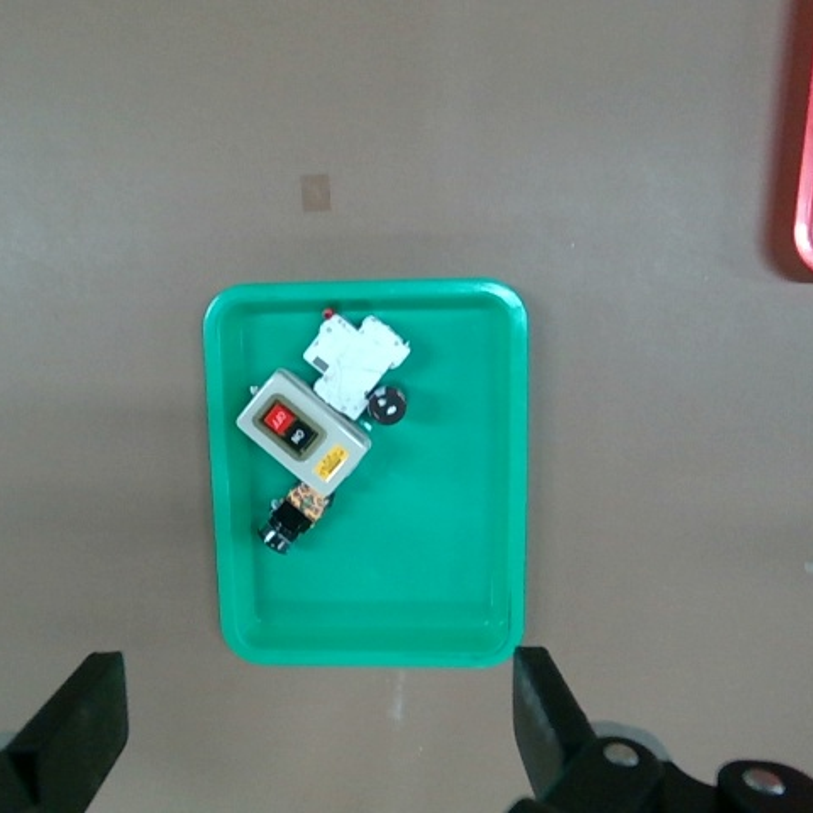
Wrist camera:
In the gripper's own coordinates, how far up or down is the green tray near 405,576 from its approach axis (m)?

down: 0.120

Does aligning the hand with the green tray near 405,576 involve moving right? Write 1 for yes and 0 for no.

1

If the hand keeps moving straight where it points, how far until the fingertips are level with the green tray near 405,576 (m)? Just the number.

0.415

